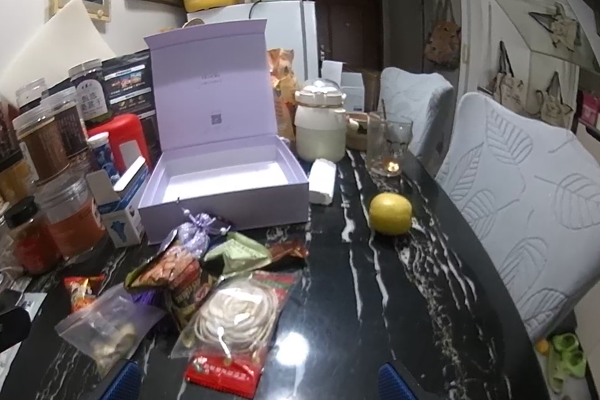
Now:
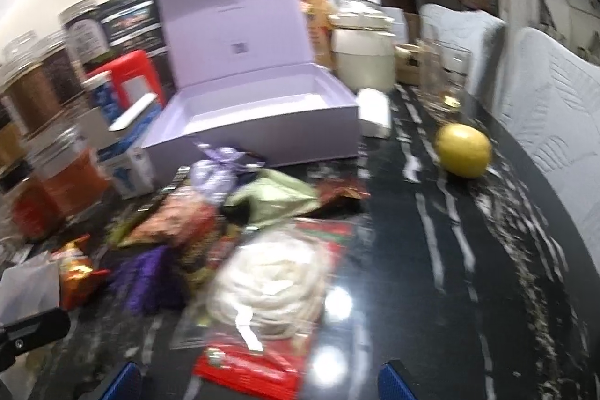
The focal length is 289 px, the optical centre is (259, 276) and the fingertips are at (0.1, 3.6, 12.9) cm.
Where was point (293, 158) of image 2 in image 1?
[256, 223]
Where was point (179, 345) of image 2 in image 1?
[170, 359]
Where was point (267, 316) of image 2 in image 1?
[235, 337]
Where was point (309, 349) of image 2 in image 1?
[264, 359]
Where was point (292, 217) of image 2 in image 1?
[252, 270]
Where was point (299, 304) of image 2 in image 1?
[256, 329]
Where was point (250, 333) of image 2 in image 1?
[223, 348]
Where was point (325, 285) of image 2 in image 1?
[274, 317]
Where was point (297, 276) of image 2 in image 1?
[254, 311]
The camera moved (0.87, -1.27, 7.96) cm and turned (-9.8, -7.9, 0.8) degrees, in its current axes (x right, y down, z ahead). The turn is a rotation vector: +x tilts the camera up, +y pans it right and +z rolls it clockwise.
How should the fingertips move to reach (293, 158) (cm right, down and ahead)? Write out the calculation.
In image 1: (256, 223)
Lens distortion: too large to triangulate
Depth ≈ 27.3 cm
Right of the camera ≈ 3.4 cm
Down from the camera ≈ -11.9 cm
Offset = (right, down, depth) − fingertips = (3.4, -11.9, 27.3) − (0.1, 3.6, 12.9) = (3.3, -15.5, 14.4) cm
Between the fingers? no
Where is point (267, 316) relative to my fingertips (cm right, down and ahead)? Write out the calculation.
In image 1: (235, 337)
Lens distortion: small
Without the rotation = (235, 337) rotated by (9.8, 7.9, -0.8) degrees = (276, 287)
Shift in y = 287 − 316 = -29 px
Pixels from centre = 287 − 276 = 11 px
Depth = (focal length × move down − pixels from centre × move ahead) / shift = (289 × (-1.27) − 11 × 7.96) / (-29) = (-367.03 − 87.56) / (-29) = -454.59 / (-29) = 15.7 cm
Right of the camera = (x − centre x) × depth / focal length = (267 − 259) × 15.7 / 289 = 0.4 cm
Down from the camera = (y − centre y) × depth / focal length = (316 − 276) × 15.7 / 289 = 2.2 cm
Offset = (right, down, depth) − fingertips = (0.4, 2.2, 15.7) − (0.1, 3.6, 12.9) = (0.3, -1.4, 2.8) cm
Between the fingers? no
